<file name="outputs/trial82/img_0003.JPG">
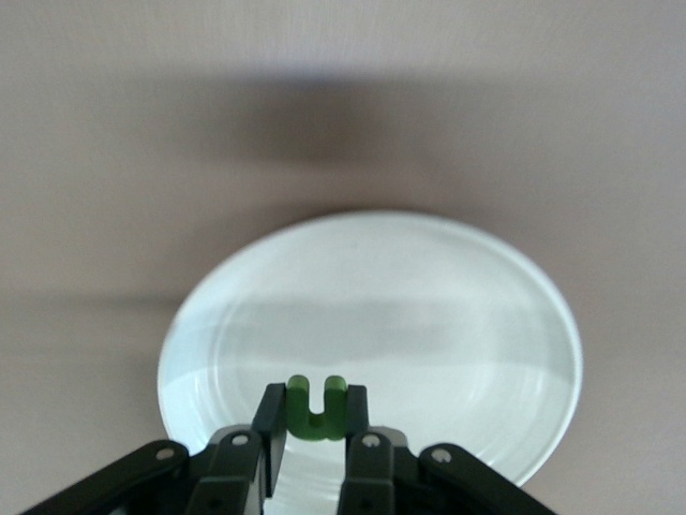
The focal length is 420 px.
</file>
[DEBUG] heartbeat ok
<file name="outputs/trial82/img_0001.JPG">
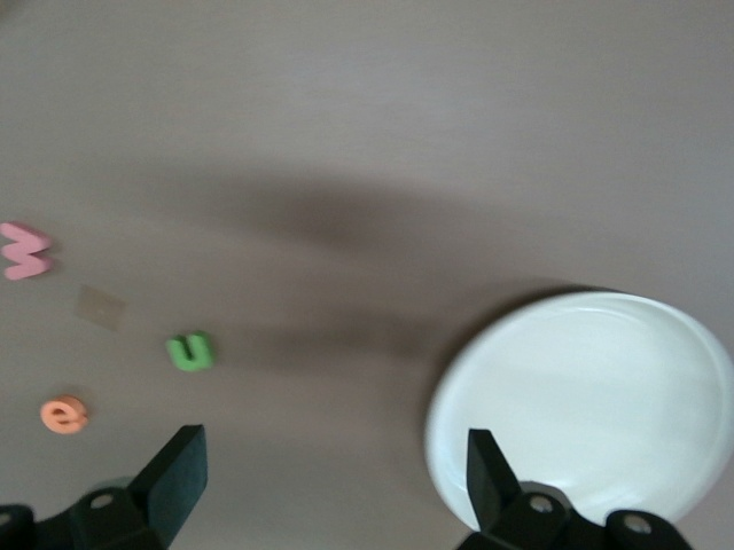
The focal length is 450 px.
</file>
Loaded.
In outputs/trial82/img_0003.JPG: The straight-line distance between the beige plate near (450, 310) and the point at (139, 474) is one hundred forty-four millimetres.
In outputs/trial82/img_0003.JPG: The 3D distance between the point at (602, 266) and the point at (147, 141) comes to two hundred thirteen millimetres.
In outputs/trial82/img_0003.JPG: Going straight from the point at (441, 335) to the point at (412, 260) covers forty-six millimetres.
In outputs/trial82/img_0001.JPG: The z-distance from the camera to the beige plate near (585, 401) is three hundred four millimetres.
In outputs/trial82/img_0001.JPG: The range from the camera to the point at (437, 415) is two hundred eighty-four millimetres.
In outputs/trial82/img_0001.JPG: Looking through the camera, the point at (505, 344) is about two hundred eighty-eight millimetres away.
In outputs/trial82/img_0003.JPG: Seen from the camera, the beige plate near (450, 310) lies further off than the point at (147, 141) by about thirty millimetres.
